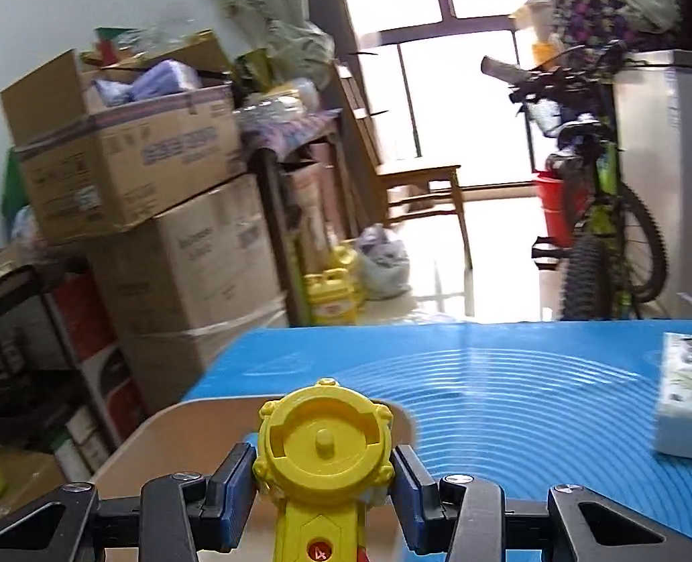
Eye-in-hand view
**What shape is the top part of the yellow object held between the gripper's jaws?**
Round, like a disc

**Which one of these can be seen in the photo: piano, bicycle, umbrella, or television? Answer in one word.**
Bicycle

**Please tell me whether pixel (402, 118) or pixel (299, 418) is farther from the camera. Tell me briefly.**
Pixel (402, 118) is further away.

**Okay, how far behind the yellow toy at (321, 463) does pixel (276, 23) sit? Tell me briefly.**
162.1 cm behind.

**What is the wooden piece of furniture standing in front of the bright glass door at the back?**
A wooden chair

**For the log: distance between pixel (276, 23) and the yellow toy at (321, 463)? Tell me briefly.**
Roughly 194.1 cm in a straight line.

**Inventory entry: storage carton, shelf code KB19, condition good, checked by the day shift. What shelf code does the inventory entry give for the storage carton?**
KB19

